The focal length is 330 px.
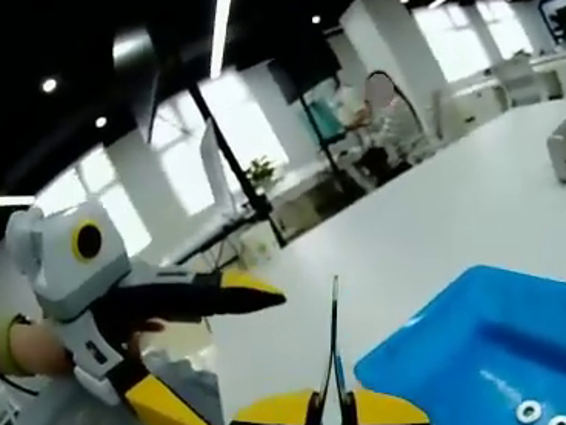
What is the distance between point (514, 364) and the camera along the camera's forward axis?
0.154 metres

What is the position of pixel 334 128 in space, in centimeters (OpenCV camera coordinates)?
(29.2, -49.2, 184.3)

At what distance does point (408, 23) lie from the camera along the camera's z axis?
3.402 m

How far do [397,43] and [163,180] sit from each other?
11.136 ft

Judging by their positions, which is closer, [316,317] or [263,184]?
[316,317]

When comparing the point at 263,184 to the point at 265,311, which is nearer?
the point at 265,311

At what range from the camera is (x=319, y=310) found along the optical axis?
0.387m

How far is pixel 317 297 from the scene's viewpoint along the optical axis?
421mm

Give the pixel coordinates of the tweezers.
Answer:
(334,339)

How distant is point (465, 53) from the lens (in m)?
4.237

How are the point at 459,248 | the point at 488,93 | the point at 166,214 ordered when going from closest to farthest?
the point at 459,248 < the point at 488,93 < the point at 166,214

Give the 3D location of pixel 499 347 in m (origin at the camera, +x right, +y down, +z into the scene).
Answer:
(0.147, 0.093, 0.175)

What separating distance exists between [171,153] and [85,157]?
129.0 centimetres

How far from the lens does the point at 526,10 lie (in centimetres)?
422.6

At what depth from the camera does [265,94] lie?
4271mm

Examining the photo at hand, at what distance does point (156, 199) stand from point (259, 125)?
5.487ft

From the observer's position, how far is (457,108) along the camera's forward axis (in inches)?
116.44

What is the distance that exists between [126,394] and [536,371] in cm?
23.9
